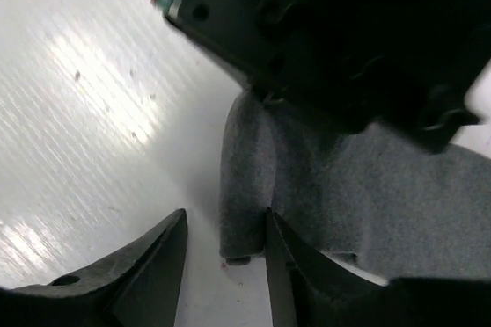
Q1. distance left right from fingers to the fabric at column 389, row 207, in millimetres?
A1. 86 right

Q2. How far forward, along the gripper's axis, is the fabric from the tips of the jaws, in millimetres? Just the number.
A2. 24

